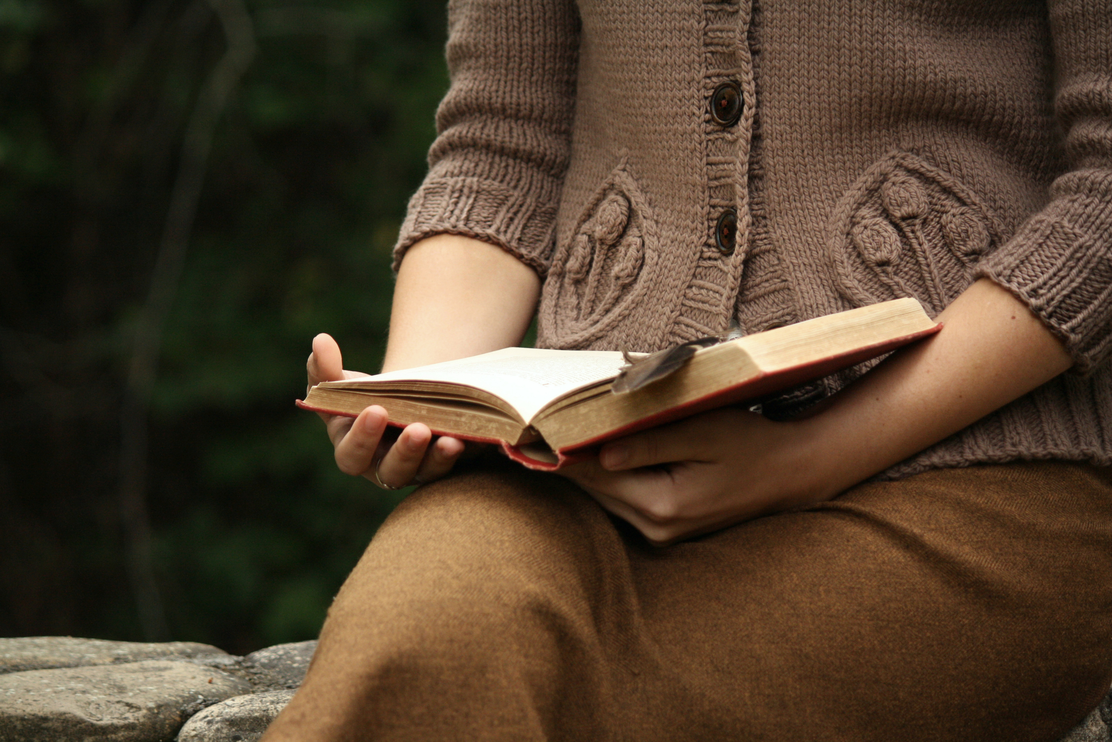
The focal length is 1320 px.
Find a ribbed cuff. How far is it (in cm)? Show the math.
Location: (486, 214)
Edges: (408, 210), (555, 217)
Size in pixels = sqrt((555 - 408)^2 + (217 - 210)^2) = 147 px
Real size: about 8.8 cm
Distance from the camera = focal length * real size / size in pixels = 1320 * 8.8 / 147 = 79.0 cm
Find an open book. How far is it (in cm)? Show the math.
Location: (583, 397)
Edges: (303, 406), (939, 326)
Size in pixels = sqrt((939 - 303)^2 + (406 - 326)^2) = 641 px
Real size: about 27.0 cm
Distance from the camera = focal length * real size / size in pixels = 1320 * 27.0 / 641 = 55.6 cm
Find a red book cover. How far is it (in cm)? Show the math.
Location: (697, 404)
Edges: (297, 404), (937, 328)
Size in pixels = sqrt((937 - 297)^2 + (404 - 328)^2) = 644 px
Real size: about 26.8 cm
Distance from the camera = focal length * real size / size in pixels = 1320 * 26.8 / 644 = 54.9 cm
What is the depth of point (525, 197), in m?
0.799
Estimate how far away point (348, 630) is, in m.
0.534
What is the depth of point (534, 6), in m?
0.793
